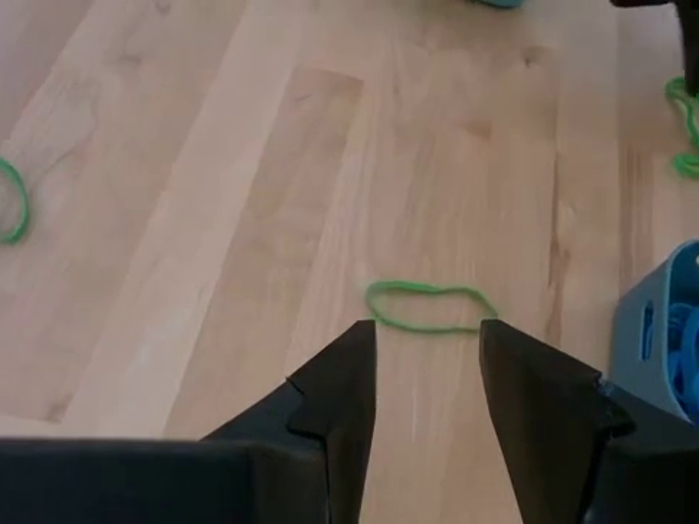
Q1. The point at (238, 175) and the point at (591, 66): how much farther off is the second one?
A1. ~2.5in.

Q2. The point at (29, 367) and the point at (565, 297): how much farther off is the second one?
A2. ~1.5in.

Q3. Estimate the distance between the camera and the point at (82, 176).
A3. ~11.0in.

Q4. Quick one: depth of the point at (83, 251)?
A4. ~10.3in.

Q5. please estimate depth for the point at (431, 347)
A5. ~10.1in.

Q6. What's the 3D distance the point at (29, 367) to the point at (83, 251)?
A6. ~2.5in.

